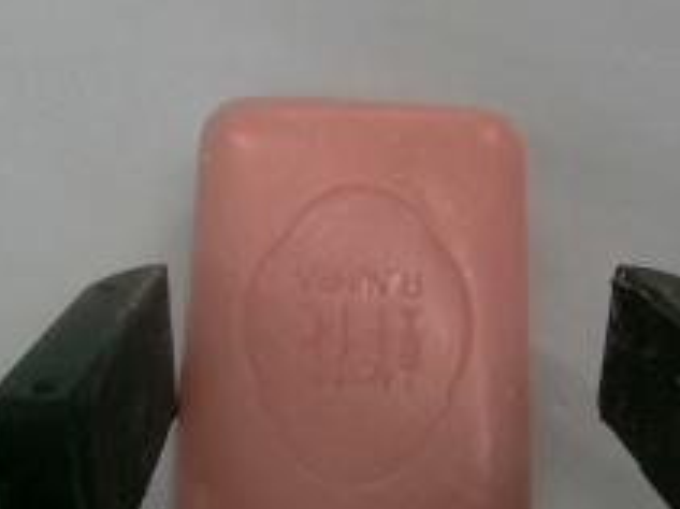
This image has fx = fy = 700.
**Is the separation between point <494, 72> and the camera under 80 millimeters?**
no

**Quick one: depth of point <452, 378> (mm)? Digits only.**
99

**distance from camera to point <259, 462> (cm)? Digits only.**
9.6

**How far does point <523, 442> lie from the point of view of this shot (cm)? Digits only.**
9.9

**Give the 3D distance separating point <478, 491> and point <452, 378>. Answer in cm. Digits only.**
1.6

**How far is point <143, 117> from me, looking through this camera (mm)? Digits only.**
140

